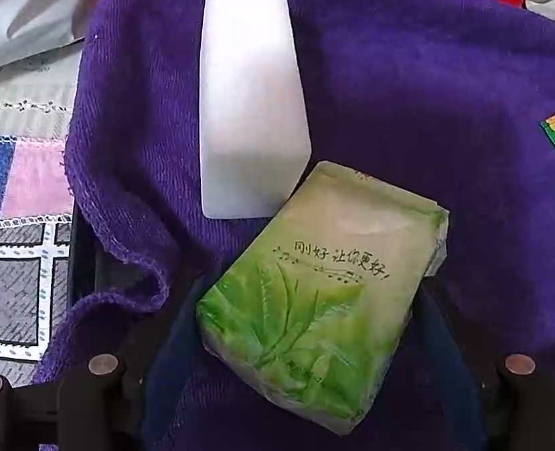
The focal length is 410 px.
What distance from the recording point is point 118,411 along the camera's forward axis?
0.236 feet

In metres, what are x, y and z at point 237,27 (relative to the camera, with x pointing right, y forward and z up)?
(-0.014, 0.123, 0.064)

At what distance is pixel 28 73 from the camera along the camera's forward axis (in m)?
0.169

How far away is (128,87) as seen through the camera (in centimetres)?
14.6

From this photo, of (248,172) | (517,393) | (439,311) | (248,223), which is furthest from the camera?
(248,223)

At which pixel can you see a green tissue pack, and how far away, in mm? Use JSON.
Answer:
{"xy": [326, 290], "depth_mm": 109}

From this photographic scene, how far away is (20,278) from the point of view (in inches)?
5.45

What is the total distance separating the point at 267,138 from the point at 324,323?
0.052m

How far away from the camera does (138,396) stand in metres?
0.074

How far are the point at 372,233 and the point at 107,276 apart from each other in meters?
0.082

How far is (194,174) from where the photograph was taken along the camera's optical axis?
0.157 metres

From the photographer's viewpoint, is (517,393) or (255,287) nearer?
(517,393)

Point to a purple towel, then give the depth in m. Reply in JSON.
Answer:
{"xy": [416, 87], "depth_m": 0.195}

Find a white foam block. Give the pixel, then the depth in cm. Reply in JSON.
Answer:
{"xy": [249, 94], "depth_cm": 11.5}

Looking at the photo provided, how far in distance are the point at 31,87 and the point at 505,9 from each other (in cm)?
26.2

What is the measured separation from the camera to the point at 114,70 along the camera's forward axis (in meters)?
0.140

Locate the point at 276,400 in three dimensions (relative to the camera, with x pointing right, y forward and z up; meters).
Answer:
(-0.001, 0.104, -0.047)

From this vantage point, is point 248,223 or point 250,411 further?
point 248,223

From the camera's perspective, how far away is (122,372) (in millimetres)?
79

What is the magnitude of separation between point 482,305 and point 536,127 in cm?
11.9
